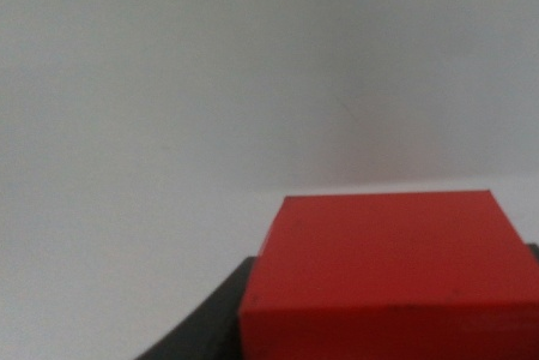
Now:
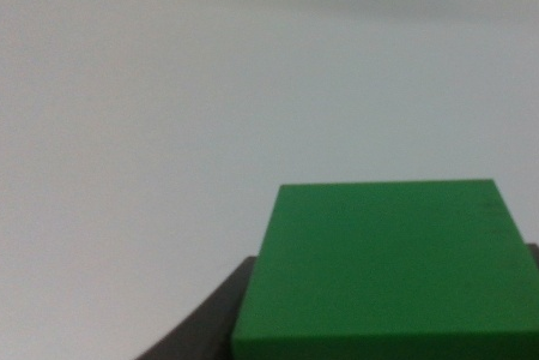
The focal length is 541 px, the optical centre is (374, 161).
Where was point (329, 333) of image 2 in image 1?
moved
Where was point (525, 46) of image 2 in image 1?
[121, 105]
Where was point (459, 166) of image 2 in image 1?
[86, 265]
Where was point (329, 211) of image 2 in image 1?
moved
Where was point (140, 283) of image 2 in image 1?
out of view
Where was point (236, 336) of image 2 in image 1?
on the gripper
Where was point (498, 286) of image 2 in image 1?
on the gripper
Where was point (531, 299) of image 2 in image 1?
on the gripper
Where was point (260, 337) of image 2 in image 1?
on the gripper
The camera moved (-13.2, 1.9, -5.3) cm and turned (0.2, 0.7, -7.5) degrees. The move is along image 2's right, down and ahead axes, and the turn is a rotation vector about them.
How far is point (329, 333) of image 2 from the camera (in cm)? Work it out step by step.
Same point in image 1: it moved, so can't triangulate
Depth by eye ≈ 8.0 cm
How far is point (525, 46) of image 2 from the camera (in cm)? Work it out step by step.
Same point in image 1: (121, 105)
Lens distortion: small
With the camera's turn undone = (121, 105) rotated by (-0.2, -0.7, 7.5) degrees = (122, 73)
Parallax in x = 122 - 525 = -403 px
Pixels from centre = 122 - 374 = -252 px
Depth = (focal length · move right - pixels from centre · move ahead) / parallax = (541 · (-13.2) - (-252) · (-5.3)) / (-403) = (-7141.2 - 1335.6) / (-403) = -8476.8 / (-403) = 21.0 cm
